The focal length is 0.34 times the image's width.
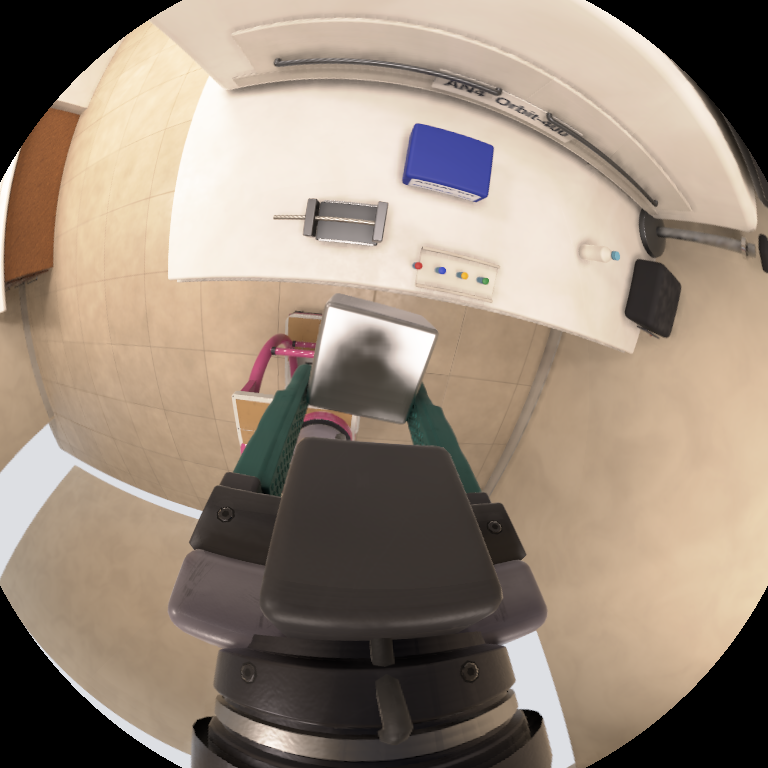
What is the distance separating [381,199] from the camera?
0.626m

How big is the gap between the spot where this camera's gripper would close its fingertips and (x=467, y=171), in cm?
71.9

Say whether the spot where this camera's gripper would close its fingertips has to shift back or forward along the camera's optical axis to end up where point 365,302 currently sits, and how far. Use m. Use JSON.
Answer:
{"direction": "back", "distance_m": 0.036}

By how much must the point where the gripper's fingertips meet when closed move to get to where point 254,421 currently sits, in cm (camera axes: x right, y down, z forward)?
(-37.5, 11.5, 55.1)

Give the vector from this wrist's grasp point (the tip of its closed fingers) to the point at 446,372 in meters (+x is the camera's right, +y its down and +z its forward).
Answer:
(0.457, -0.080, 1.641)

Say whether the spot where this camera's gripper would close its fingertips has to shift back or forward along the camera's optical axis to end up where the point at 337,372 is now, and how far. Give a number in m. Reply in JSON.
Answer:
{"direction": "back", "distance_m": 0.045}

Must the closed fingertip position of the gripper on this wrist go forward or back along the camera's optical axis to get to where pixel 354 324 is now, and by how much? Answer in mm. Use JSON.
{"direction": "back", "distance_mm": 54}

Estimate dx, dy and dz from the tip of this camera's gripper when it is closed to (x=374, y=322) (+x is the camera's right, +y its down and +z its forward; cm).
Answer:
(1.2, -2.6, -5.4)

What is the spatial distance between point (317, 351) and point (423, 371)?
5.2 cm

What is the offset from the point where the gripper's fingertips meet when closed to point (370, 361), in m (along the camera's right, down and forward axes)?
(0.010, -0.009, -0.046)

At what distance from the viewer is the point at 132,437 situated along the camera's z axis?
188.6cm

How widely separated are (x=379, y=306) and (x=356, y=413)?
57 mm

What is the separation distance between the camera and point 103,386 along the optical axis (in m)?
1.594

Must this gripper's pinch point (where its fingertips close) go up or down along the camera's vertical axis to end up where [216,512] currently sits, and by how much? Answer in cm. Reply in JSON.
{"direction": "down", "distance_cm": 3.2}

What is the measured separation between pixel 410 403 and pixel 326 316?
6.0cm

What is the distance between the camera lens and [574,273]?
741 mm

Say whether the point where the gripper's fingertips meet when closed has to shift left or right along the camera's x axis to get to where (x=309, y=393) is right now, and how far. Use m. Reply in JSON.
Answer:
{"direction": "left", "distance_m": 0.021}

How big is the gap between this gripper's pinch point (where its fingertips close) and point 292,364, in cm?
130.8

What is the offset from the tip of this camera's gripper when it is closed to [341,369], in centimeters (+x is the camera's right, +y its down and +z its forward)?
(-0.4, -0.5, -4.5)

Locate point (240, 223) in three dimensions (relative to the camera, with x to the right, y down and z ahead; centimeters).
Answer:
(-44.0, -49.2, 61.2)
